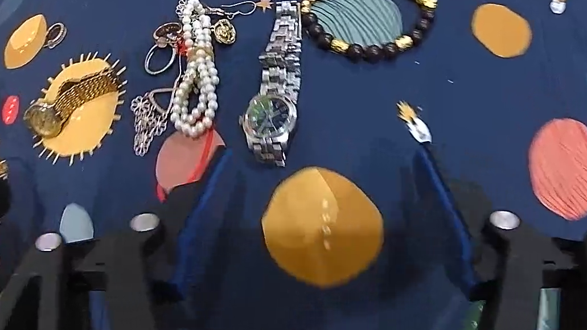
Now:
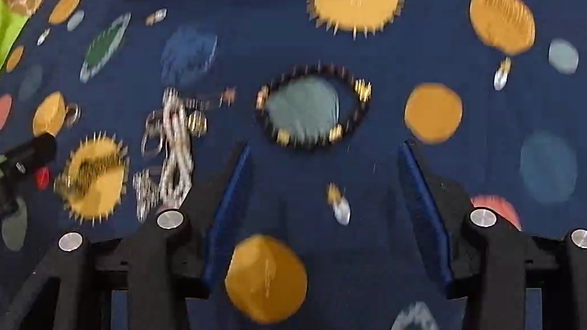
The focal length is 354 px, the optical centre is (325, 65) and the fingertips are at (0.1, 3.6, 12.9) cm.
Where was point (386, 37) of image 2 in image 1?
out of view
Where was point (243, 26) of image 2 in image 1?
out of view
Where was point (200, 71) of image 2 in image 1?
out of view
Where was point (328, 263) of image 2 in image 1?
[408, 196]
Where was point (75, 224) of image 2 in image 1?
[47, 166]
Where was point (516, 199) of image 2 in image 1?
out of view
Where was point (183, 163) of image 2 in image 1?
[207, 77]
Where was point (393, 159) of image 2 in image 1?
[468, 73]
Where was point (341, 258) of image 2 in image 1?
[425, 189]
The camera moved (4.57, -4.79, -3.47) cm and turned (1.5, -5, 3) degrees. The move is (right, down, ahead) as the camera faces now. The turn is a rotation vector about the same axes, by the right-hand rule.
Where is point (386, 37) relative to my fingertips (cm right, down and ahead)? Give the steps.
Same point in image 1: out of view, so can't triangulate
Estimated depth ~ 23.5 cm
Right of the camera = (x - centre x) * depth / focal length = (386 - 325) * 23.5 / 354 = 4.0 cm
Down from the camera = (y - centre y) * depth / focal length = (37 - 65) * 23.5 / 354 = -1.9 cm
From the fingertips = (right, down, depth) - fingertips = (4.0, -1.9, 23.5) - (0.1, 3.6, 12.9) = (3.9, -5.5, 10.6) cm
Between the fingers? no
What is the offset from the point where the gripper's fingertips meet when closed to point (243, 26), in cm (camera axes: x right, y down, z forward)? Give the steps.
Same point in image 1: out of view, so can't triangulate
Estimated depth ~ 26.1 cm
Right of the camera = (x - centre x) * depth / focal length = (243 - 325) * 26.1 / 354 = -6.0 cm
Down from the camera = (y - centre y) * depth / focal length = (26 - 65) * 26.1 / 354 = -2.9 cm
From the fingertips = (right, down, depth) - fingertips = (-6.0, -2.9, 26.1) - (0.1, 3.6, 12.9) = (-6.1, -6.5, 13.2) cm
Between the fingers? no
